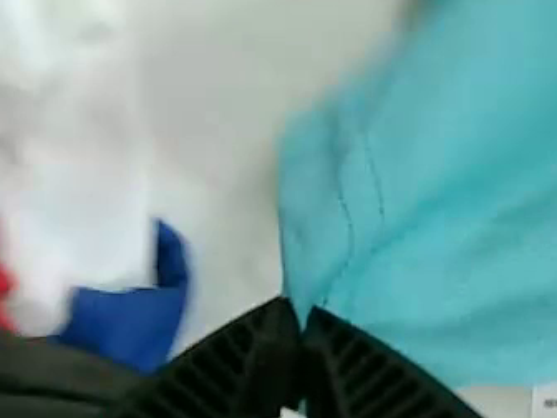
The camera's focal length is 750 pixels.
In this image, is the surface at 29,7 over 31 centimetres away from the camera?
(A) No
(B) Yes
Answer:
(A)
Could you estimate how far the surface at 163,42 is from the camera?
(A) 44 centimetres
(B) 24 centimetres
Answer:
(B)
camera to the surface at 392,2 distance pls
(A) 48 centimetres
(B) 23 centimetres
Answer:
(B)
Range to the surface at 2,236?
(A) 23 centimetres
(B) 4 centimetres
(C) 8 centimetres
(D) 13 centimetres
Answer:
(A)
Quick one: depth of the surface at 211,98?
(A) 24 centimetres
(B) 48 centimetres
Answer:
(A)
